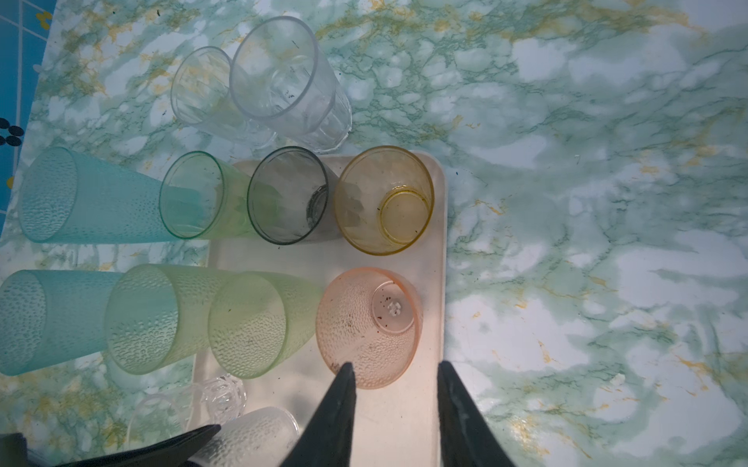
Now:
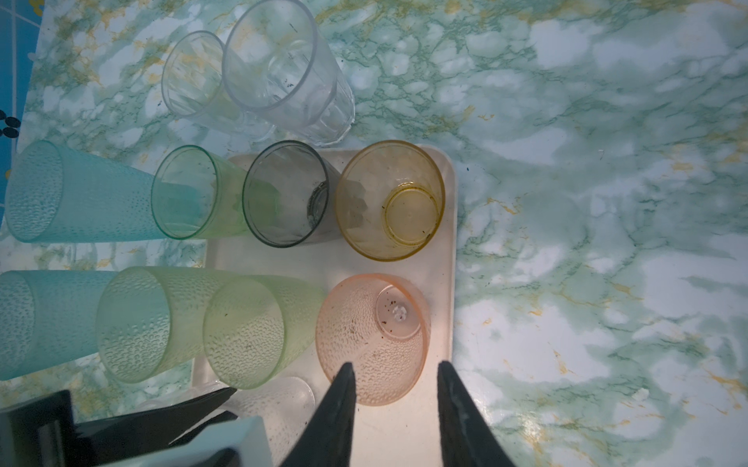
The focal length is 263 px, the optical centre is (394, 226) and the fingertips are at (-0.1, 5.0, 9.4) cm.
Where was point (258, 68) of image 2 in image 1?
[261, 80]
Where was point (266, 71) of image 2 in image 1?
[269, 83]
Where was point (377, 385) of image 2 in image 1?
[373, 372]
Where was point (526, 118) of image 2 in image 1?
[510, 126]
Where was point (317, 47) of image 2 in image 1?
[318, 61]
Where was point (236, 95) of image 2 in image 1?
[242, 104]
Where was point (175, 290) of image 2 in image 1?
[183, 286]
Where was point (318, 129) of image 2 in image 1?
[318, 136]
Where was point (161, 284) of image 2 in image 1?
[169, 280]
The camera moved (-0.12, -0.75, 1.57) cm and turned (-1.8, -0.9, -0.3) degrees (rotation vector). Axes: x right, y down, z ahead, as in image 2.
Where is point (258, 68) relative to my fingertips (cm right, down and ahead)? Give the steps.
Same point in image 1: (261, 80)
Lens distortion: small
Corrected for the turn = (261, 80) rotated by (1.8, 0.9, 0.3) degrees = (265, 70)
Parallax in x = 265 - 258 = 7 px, too small to triangulate
Depth ≈ 22.9 cm
Right of the camera ≈ -11.9 cm
Down from the camera ≈ -13.0 cm
From the fingertips = (right, down, depth) - fingertips = (-11.9, -13.0, 22.9) - (-0.1, 5.0, 9.4) = (-11.8, -18.0, 13.5) cm
If I closed now, would that point be between the fingertips? no
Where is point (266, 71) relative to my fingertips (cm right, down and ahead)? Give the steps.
Same point in image 1: (269, 83)
Lens distortion: small
Corrected for the turn = (269, 83) rotated by (1.8, 0.9, 0.3) degrees = (273, 73)
Parallax in x = 273 - 266 = 7 px, too small to triangulate
Depth ≈ 23.7 cm
Right of the camera ≈ -11.6 cm
Down from the camera ≈ -13.1 cm
From the fingertips = (right, down, depth) - fingertips = (-11.6, -13.1, 23.7) - (-0.1, 5.0, 9.4) = (-11.5, -18.1, 14.3) cm
If I closed now, would that point be between the fingertips? no
